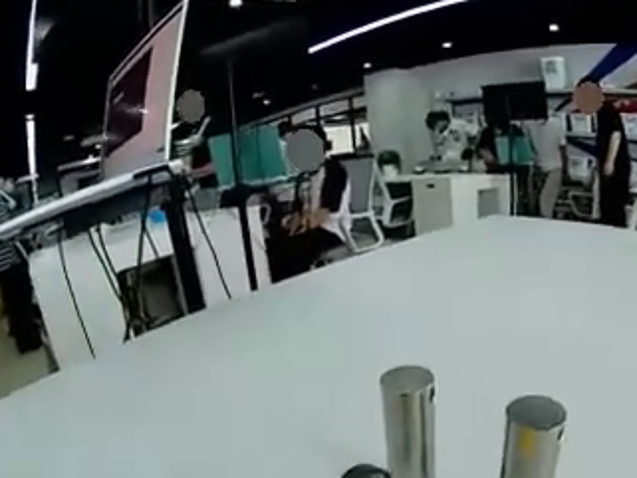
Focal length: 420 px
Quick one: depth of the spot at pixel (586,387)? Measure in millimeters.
Roughly 209 millimeters from the viewpoint.
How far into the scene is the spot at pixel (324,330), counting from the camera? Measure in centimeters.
36.1 centimeters or so.
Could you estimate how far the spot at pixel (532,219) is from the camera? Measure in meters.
0.885 meters from the camera.
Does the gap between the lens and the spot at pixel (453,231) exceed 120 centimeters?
No
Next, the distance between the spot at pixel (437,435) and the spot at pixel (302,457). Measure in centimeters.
Looks like 7.2 centimeters.
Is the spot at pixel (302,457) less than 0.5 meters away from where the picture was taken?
Yes
